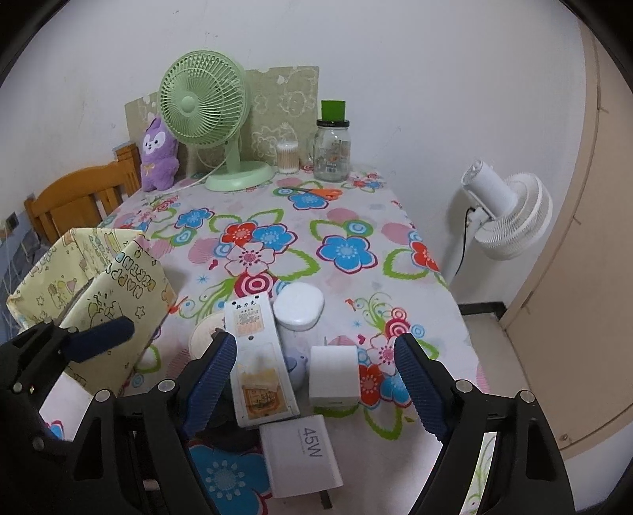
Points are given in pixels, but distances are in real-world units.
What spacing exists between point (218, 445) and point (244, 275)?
0.646 ft

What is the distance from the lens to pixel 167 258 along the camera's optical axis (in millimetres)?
316

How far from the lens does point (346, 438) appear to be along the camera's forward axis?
15.3cm

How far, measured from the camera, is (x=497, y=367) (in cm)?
87.3

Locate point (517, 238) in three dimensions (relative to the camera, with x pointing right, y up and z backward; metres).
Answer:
(0.492, 0.080, -0.435)

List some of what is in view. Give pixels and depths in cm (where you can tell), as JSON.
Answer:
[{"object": "cotton-swab tub", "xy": [287, 157], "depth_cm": 54.6}, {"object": "white floor fan", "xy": [501, 213], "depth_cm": 49.6}, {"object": "wooden chair", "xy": [79, 198]}, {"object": "flowered cloth", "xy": [344, 250], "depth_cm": 32.8}, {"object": "green fan", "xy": [206, 107], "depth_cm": 33.7}, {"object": "white round case", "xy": [298, 308], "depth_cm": 23.3}]

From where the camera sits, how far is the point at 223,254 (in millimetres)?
322

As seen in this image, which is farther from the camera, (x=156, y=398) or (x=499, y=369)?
(x=499, y=369)

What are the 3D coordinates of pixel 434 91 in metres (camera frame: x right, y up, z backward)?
(0.324, 0.486, -0.465)

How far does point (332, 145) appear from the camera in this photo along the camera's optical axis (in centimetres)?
46.9

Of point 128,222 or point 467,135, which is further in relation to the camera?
point 467,135

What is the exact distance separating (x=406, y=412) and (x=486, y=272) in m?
1.038

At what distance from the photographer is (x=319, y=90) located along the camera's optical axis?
494 millimetres

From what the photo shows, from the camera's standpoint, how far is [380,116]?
0.534 metres

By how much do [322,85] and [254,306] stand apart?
0.573 m

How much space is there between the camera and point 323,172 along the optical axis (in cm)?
50.8

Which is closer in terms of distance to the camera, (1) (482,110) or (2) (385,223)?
(2) (385,223)
